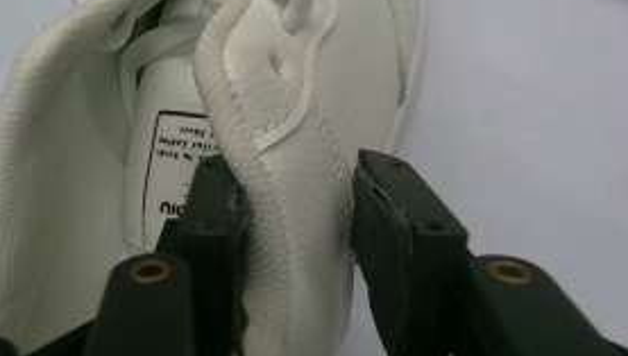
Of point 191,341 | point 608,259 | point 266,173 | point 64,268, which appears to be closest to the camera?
point 191,341

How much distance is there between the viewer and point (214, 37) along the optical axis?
8.3cm

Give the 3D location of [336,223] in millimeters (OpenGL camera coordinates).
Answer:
(4, -8, -92)

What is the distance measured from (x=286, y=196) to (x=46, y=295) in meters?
0.059

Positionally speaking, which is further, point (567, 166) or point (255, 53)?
point (567, 166)

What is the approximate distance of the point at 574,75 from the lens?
20.2 cm

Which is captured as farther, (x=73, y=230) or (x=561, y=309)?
(x=73, y=230)

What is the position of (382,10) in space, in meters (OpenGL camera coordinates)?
(0.021, 0.053, -0.157)

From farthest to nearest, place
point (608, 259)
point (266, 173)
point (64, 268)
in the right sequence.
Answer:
point (608, 259) > point (64, 268) > point (266, 173)

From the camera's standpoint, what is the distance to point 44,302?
10.0cm

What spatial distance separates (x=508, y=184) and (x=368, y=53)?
84 mm

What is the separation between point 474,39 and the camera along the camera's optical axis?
210 mm

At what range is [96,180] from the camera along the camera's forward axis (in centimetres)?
12.2

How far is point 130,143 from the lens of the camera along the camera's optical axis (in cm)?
13.5

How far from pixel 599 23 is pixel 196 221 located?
7.89 inches

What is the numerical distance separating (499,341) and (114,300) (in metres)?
0.048

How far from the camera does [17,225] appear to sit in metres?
0.086

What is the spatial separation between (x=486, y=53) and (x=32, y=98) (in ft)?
0.583

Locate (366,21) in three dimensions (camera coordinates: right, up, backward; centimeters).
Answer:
(1.4, 4.4, -13.9)

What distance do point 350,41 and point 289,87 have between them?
0.128 feet

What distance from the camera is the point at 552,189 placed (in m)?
0.188

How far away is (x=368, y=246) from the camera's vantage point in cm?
8.9

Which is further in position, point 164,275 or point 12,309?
point 12,309
